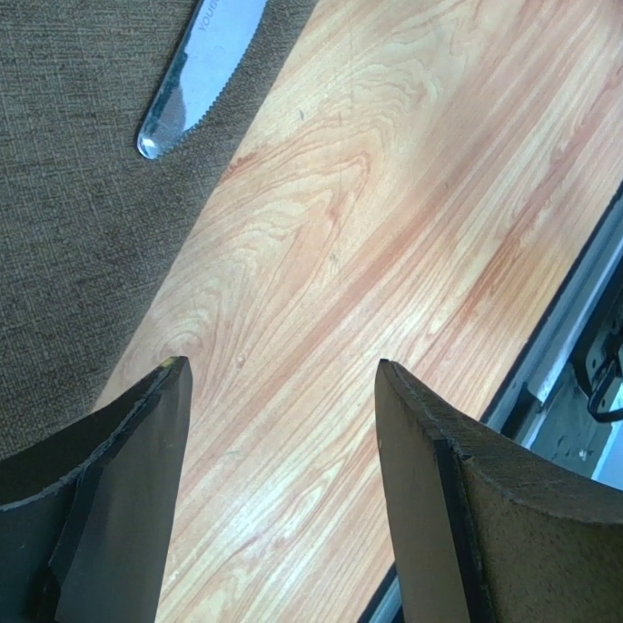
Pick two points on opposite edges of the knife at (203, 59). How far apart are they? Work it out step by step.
True size: about 1.9 cm
Edge pixels: (178, 48), (232, 73)
Size in the image = sqrt((232 - 178)^2 + (73 - 48)^2) = 60 px
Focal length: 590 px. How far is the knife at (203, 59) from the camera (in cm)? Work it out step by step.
Distance = focal length * true size / size in the image = 590 * 1.9 / 60 = 18.7 cm
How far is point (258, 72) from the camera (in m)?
0.193
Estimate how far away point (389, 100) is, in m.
0.243
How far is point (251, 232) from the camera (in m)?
0.202
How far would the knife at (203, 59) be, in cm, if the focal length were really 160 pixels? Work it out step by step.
Distance = focal length * true size / size in the image = 160 * 1.9 / 60 = 5.1 cm
